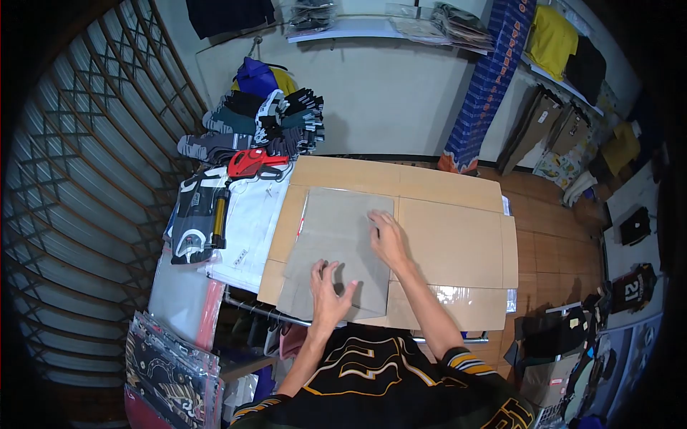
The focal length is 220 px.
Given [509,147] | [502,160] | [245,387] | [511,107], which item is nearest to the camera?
[245,387]

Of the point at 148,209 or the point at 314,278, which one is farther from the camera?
the point at 148,209

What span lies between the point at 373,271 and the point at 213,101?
6.178ft

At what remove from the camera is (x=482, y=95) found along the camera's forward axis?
1011 millimetres

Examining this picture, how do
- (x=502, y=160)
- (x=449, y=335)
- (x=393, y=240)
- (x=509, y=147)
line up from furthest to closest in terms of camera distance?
(x=502, y=160) → (x=509, y=147) → (x=393, y=240) → (x=449, y=335)

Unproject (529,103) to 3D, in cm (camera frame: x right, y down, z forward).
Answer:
(142.7, -87.4, 99.9)

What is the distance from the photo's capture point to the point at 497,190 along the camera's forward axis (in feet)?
2.035

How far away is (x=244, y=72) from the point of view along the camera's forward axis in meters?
0.979

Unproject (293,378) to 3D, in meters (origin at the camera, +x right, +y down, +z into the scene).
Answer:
(-0.101, 0.346, 0.381)

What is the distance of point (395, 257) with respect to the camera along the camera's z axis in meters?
0.483

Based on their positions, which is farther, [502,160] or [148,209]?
[502,160]

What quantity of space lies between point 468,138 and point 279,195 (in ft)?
4.426

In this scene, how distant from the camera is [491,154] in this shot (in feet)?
5.027

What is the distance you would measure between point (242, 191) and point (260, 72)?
2.729 ft

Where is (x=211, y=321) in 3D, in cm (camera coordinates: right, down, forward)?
(-44.9, 35.6, 61.7)

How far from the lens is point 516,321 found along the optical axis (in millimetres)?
1168

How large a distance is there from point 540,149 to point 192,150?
2624 mm

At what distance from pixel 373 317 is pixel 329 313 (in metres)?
0.147

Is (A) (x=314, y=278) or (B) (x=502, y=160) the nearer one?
(A) (x=314, y=278)

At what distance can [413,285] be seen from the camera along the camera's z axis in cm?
44.4

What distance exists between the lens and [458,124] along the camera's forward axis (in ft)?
4.136

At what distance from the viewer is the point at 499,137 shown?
1.396 metres

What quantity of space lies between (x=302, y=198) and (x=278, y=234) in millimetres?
133
